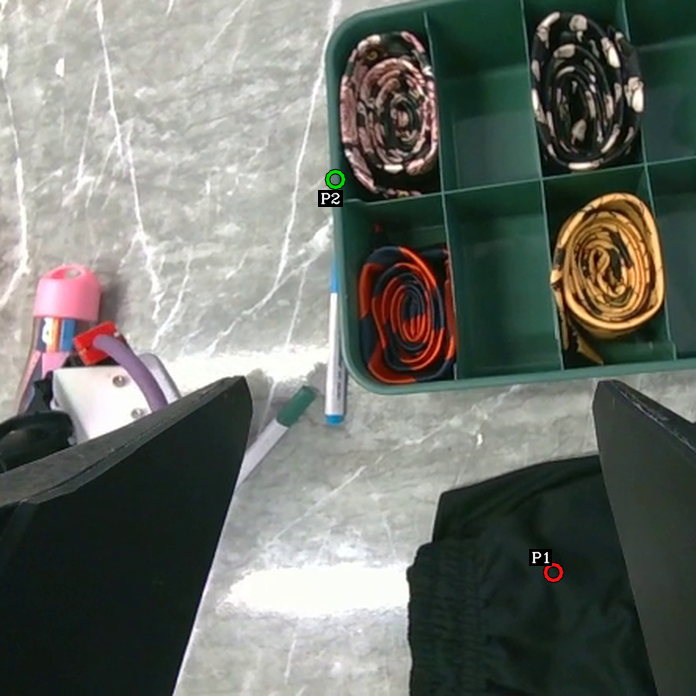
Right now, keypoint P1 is 0.26 meters from the gripper tips.
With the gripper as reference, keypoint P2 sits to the left.
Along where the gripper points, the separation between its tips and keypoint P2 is 0.22 meters.
